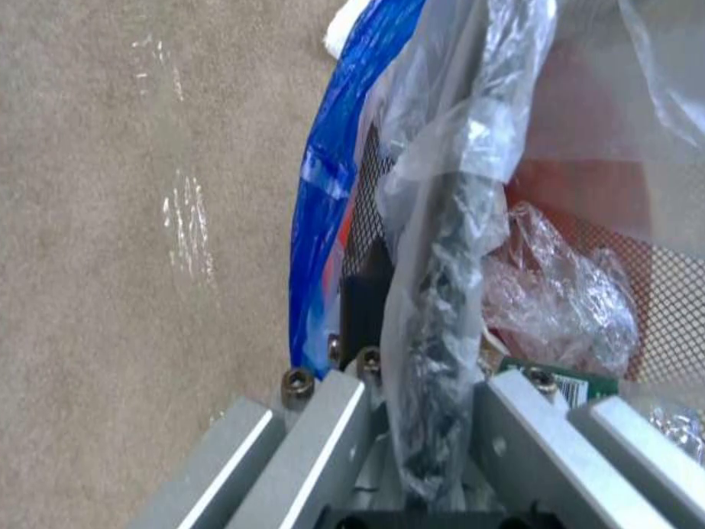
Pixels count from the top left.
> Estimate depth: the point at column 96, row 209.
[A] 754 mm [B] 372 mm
[B] 372 mm
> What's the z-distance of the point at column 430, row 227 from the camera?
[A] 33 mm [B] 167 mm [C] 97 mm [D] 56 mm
[C] 97 mm
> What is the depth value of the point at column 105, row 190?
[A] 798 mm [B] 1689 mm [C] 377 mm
[C] 377 mm
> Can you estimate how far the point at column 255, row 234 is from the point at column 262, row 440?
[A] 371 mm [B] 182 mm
[A] 371 mm
